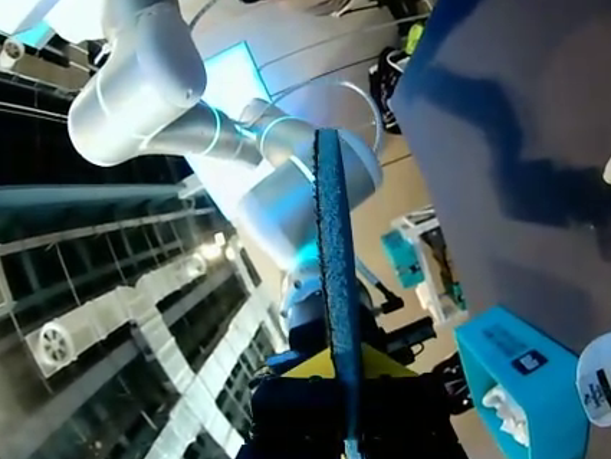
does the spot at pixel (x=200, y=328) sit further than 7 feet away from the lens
yes
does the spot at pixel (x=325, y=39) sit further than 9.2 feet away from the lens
no
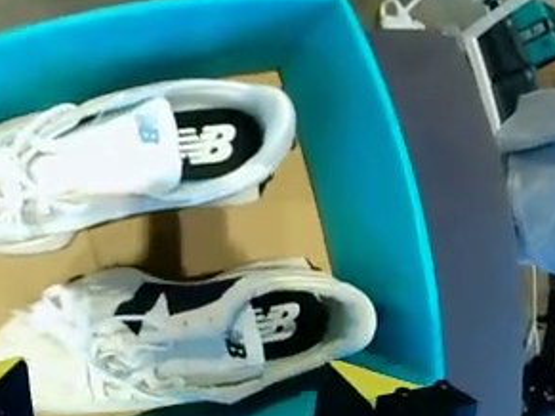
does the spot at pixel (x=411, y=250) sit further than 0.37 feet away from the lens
yes
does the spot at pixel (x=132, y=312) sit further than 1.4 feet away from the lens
no
